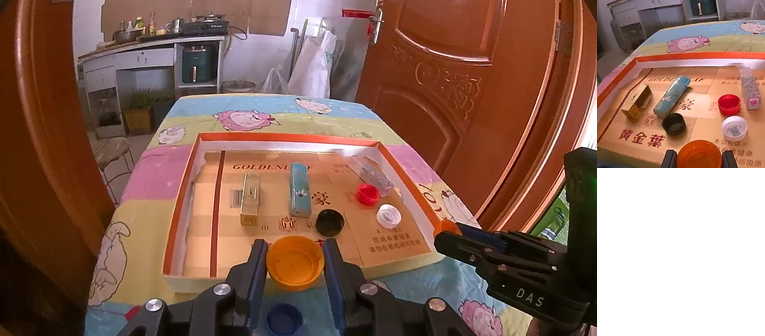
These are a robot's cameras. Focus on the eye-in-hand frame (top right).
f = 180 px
Please tell me the depth of pixel (630, 16) as seen from the camera. Give it in cm.
Answer:
Looks like 188.2 cm.
Estimate depth: pixel (676, 142). Give it in cm.
Answer:
It's roughly 22.5 cm from the lens.
Does pixel (747, 47) appear deeper in the image than pixel (762, 16)? Write 1 for yes and 0 for no.
Answer:
0
In this image, which is closer: pixel (735, 13) or pixel (657, 58)?
Answer:
The closer one is pixel (657, 58).
How far does pixel (618, 34) lie from the point of view of this shot? Give it in cm.
Answer:
The camera is 229.2 cm from pixel (618, 34).
I'm wondering how far pixel (762, 16) is from pixel (618, 34). Give it in cm.
Answer:
Approximately 180.5 cm.
